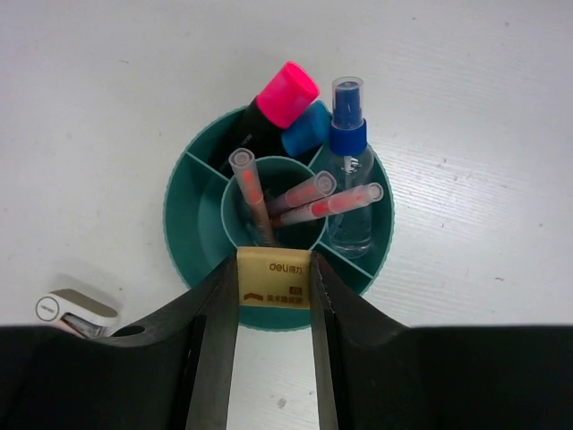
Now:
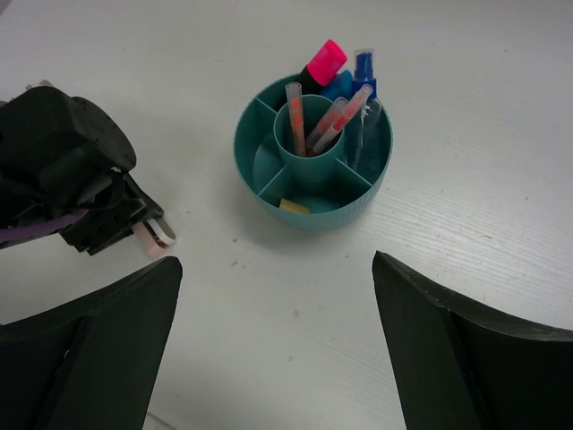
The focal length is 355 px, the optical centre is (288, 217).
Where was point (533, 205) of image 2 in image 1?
[549, 233]
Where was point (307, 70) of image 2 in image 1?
[257, 106]
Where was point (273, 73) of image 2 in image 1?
[204, 74]
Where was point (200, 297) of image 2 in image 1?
hidden
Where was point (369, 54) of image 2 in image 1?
[354, 88]
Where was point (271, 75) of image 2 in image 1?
[202, 79]
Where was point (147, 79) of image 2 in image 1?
[22, 96]
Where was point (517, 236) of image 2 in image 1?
[532, 275]
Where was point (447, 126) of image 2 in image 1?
[442, 137]
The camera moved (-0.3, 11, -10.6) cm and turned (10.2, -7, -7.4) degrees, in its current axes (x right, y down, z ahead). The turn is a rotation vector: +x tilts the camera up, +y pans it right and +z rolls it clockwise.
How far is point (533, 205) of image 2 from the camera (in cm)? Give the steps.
In image 1: (549, 233)
Lens distortion: small
Corrected for the turn = (549, 233) rotated by (-10.2, 7, 7.4) degrees = (625, 345)
Parallax in y = 345 - 205 = 140 px
Pixels from centre = 345 - 217 = 128 px
Depth = (focal length · move down - pixels from centre · move ahead) / parallax = (355 · 11 - 128 · (-10.6)) / 140 = (3905 - (-1356.8)) / 140 = 5261.8 / 140 = 37.6 cm
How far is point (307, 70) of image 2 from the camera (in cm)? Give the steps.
In image 1: (257, 106)
Lens distortion: small
Corrected for the turn = (257, 106) rotated by (-10.2, 7, 7.4) degrees = (311, 172)
Parallax in y = 172 - 70 = 102 px
Pixels from centre = 172 - 217 = -45 px
Depth = (focal length · move down - pixels from centre · move ahead) / parallax = (355 · 11 - (-45) · (-10.6)) / 102 = (3905 - 477) / 102 = 3428 / 102 = 33.6 cm
